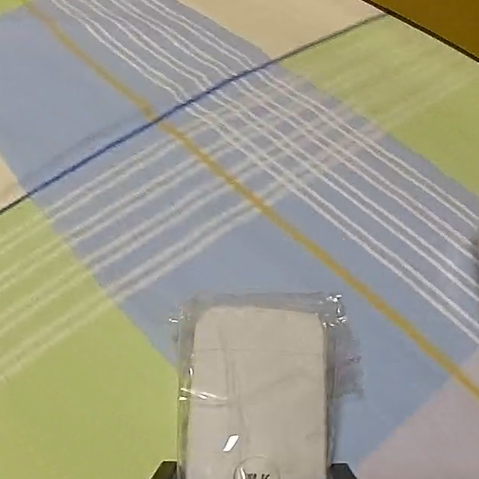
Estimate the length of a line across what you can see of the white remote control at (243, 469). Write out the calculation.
Real size ≈ 3.6 cm
Endpoints: (182, 469), (326, 470)
Size in the image = √((326 − 182)² + (470 − 469)²) = 144 px
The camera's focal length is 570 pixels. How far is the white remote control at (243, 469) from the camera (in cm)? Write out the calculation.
Depth = focal length × real size / size in the image = 570 × 3.6 / 144 = 14.2 cm
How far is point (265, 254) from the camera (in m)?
0.21
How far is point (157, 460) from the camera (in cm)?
16.4
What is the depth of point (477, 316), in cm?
19.3
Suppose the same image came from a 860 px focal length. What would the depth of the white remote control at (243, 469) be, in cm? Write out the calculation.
Depth = focal length × real size / size in the image = 860 × 3.6 / 144 = 21.5 cm
